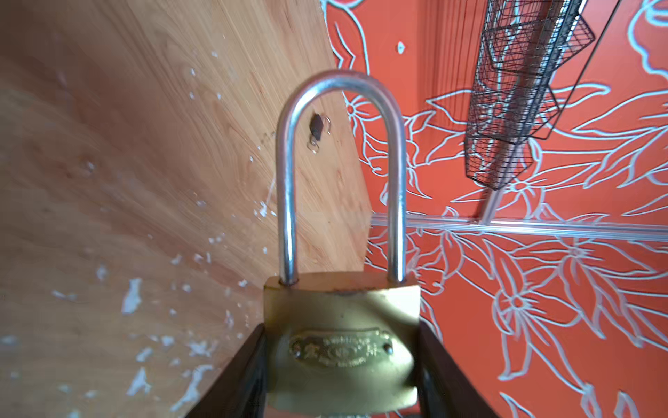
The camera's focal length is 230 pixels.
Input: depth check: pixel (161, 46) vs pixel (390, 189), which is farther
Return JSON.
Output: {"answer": "pixel (161, 46)"}
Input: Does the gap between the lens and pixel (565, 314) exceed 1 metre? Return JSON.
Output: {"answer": false}
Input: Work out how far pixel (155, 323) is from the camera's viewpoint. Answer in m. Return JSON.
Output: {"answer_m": 0.164}
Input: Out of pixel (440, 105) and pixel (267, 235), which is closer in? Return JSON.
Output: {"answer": "pixel (267, 235)"}
